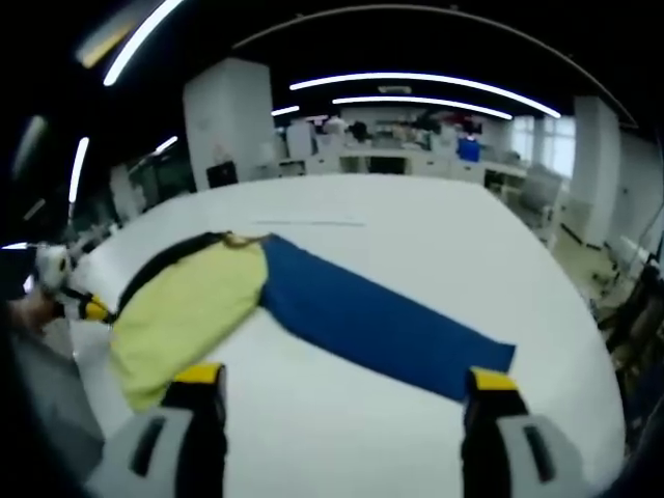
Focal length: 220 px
Figure out the depth difference between the point at 226,188 and the closer point at 506,279
No need to be exact. Don't use digits.
eighty-nine centimetres

distance from camera to the garment at 311,301? No need to be exact. Don't use digits.
twenty-seven centimetres

Which is the more faraway one, the point at 399,90 or the point at 252,250?
the point at 399,90

What depth would a depth sensor at the camera report for the point at 305,88? No need to be exact. Don't use digits.
four hundred three centimetres

Is it the case that the point at 203,154 lies farther from the camera than the point at 469,103?
no

Measure the straight-line distance from the point at 203,154 to the garment at 311,301. No need to be exact. Don't use digits.
three hundred twenty-two centimetres

Distance, the point at 469,103 to the point at 226,188? No need to be exact. Don't use digits.
six hundred forty-five centimetres

